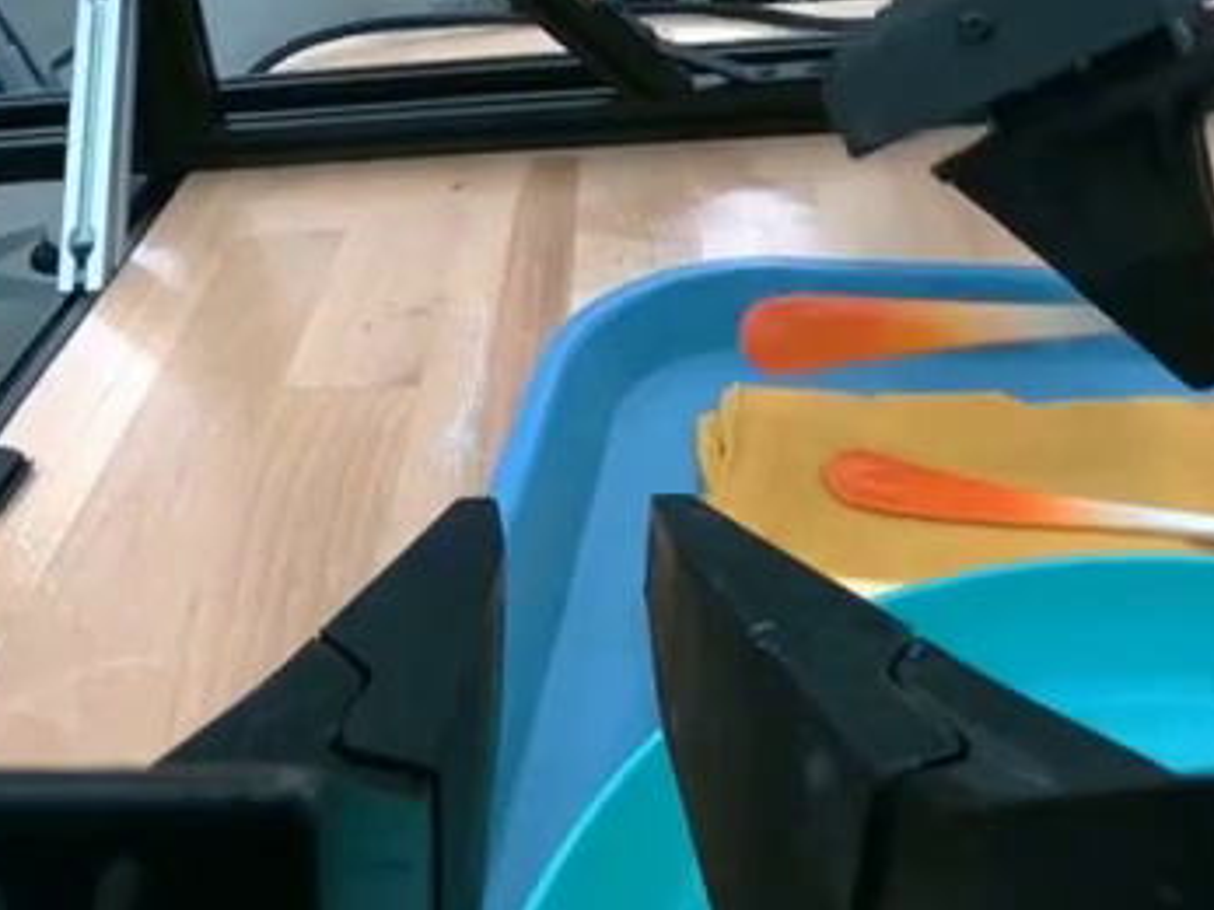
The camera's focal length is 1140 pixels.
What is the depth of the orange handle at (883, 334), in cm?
30.9
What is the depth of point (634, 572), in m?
0.280
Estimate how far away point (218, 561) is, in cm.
30.4
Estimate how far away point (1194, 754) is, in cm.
20.9
